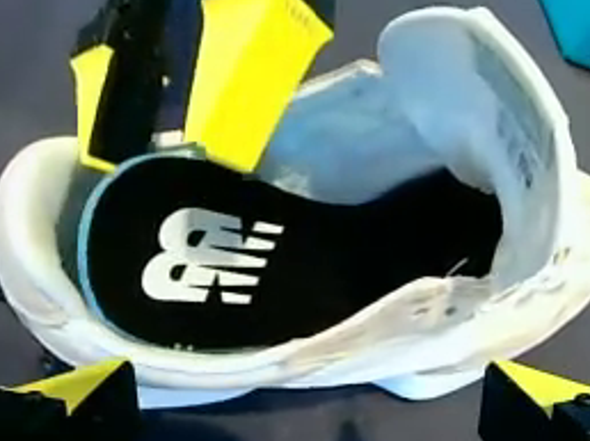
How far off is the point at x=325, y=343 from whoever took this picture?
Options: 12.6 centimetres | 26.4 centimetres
12.6 centimetres
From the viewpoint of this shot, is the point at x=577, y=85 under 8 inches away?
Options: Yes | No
No
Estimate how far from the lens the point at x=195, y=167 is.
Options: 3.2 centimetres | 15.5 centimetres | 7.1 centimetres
15.5 centimetres
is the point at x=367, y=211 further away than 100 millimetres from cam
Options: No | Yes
Yes
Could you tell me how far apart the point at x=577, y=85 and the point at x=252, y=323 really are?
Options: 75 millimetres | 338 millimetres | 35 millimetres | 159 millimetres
338 millimetres
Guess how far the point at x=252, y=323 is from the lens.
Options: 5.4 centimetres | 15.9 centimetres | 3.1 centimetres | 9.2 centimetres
15.9 centimetres
